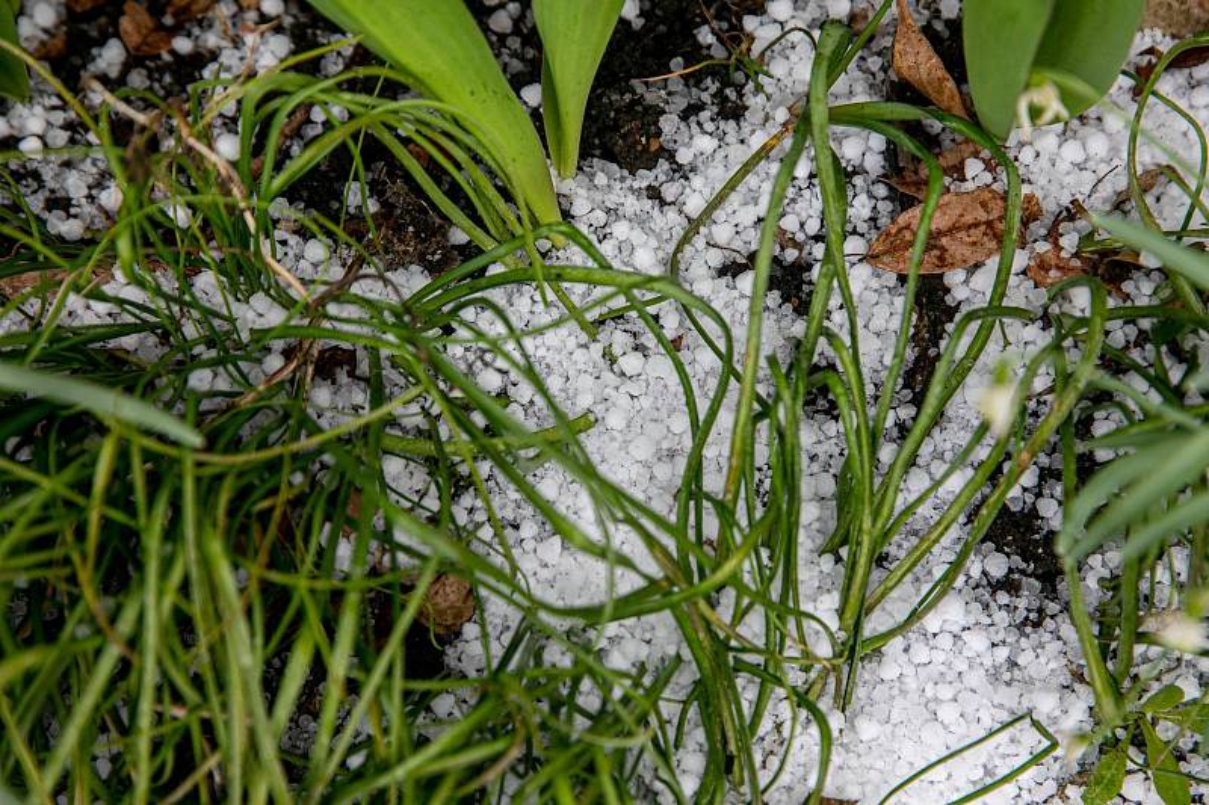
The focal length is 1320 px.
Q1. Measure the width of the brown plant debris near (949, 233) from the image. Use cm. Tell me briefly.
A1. 2.2 centimetres

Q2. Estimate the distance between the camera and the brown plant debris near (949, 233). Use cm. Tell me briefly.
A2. Depth: 38.6 centimetres.

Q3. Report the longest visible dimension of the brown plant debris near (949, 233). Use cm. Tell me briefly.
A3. It measures roughly 5.3 centimetres.

